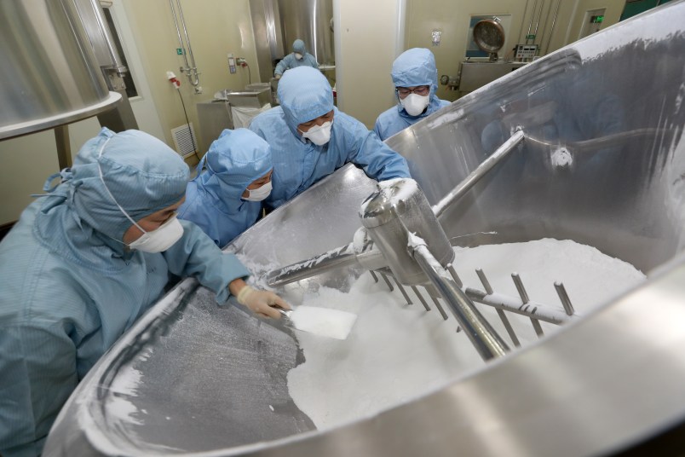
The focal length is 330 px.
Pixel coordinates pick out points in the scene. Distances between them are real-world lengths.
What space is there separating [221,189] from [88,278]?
1.38 feet

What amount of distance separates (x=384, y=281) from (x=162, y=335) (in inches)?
22.7

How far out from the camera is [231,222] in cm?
102

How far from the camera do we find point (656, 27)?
79 cm

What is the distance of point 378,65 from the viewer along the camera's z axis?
194 cm

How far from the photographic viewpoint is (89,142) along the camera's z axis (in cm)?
62

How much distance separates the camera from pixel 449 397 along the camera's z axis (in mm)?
204

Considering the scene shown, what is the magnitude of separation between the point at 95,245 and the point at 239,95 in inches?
91.7

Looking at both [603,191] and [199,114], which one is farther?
[199,114]

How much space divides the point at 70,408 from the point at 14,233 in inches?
14.6

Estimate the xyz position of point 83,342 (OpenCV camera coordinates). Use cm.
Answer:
(-48, 21, 62)

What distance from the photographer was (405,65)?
1.51m

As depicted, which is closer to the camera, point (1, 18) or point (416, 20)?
point (1, 18)

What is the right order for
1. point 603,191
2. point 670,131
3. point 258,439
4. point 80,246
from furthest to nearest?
point 603,191 → point 670,131 → point 80,246 → point 258,439

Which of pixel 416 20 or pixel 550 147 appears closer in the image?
pixel 550 147

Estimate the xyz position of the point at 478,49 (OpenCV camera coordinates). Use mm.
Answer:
(1179, -1557, 2885)

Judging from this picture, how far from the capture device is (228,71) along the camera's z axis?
340 cm

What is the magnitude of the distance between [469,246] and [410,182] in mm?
577

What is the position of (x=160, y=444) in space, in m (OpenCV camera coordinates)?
(-0.22, 0.26, 0.40)

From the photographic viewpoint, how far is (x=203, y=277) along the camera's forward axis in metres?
0.75

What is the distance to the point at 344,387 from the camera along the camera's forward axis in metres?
0.69

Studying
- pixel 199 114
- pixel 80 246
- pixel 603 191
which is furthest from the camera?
pixel 199 114

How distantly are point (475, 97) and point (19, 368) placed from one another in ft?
4.24
